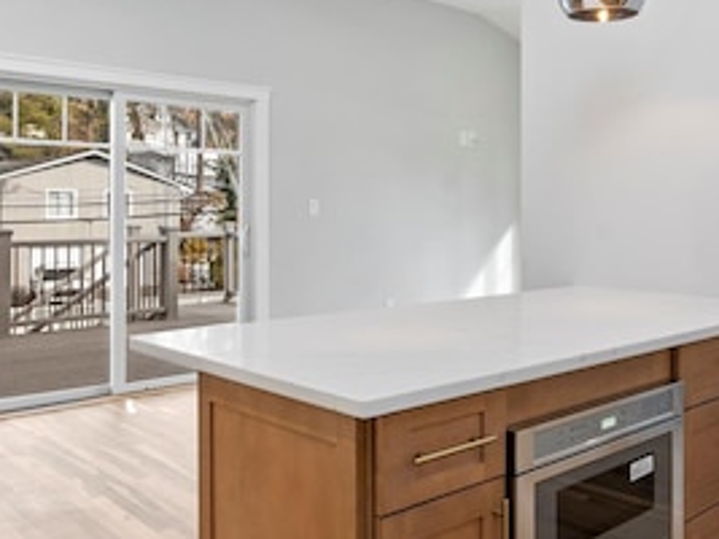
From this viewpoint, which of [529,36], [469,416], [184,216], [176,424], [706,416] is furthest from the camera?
[184,216]

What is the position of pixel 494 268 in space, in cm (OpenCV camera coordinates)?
(130, -2, 742)

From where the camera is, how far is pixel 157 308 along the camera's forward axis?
5787mm

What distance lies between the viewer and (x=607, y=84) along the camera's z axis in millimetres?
2834

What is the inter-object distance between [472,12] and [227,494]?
6130mm

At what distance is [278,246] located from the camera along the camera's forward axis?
603cm

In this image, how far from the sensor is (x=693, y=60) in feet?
8.28

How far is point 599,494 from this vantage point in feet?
5.63

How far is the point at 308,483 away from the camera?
1.50 metres

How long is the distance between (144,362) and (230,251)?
0.92 m

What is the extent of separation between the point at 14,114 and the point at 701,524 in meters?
4.62

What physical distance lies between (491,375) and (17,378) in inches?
179

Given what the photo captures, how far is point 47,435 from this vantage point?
4786mm

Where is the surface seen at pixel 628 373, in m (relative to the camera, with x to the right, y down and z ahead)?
(0.63, 0.25, 1.78)

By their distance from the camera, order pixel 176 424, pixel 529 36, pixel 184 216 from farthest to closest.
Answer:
1. pixel 184 216
2. pixel 176 424
3. pixel 529 36

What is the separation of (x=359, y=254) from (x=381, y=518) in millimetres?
5092

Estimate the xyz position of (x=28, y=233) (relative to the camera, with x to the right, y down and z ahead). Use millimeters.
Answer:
(-1904, -245, 5363)

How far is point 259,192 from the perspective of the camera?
19.5ft

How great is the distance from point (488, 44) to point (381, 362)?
618 centimetres

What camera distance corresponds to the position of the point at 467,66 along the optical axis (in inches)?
278

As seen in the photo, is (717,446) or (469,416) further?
(717,446)

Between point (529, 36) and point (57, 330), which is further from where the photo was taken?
point (57, 330)

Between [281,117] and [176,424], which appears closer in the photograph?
[176,424]
